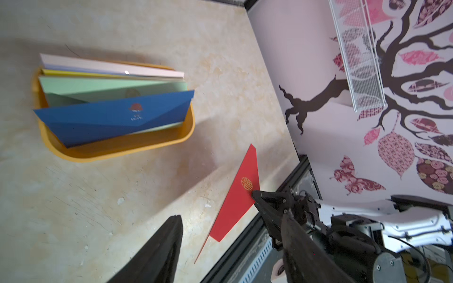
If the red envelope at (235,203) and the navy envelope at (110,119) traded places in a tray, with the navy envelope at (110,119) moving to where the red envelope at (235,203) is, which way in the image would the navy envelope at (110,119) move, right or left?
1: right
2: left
1: right
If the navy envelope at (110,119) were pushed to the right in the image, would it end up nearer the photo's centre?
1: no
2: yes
2: yes
